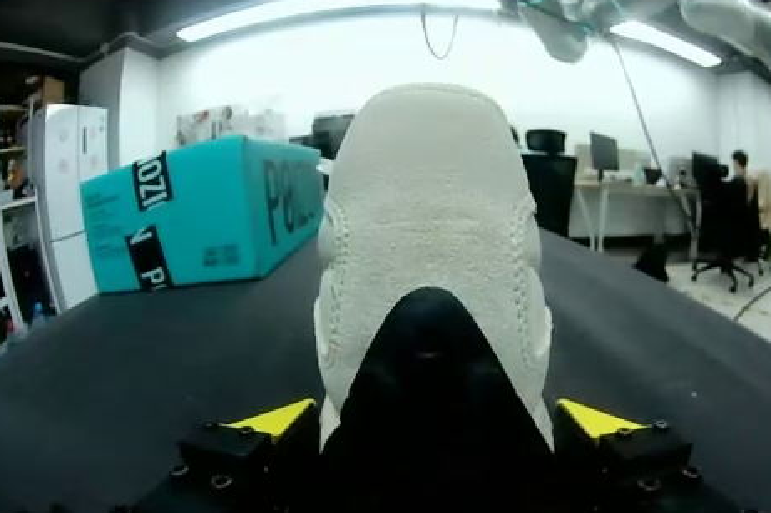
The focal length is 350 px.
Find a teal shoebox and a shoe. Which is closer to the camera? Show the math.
Teal shoebox: pixel (211, 211), depth ≈ 31.6 cm
Shoe: pixel (430, 206), depth ≈ 9.5 cm
Comparison: 9.5 < 31.6
Answer: shoe
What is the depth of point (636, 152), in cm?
327.9
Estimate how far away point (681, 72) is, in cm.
309.3
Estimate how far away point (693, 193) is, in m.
3.009
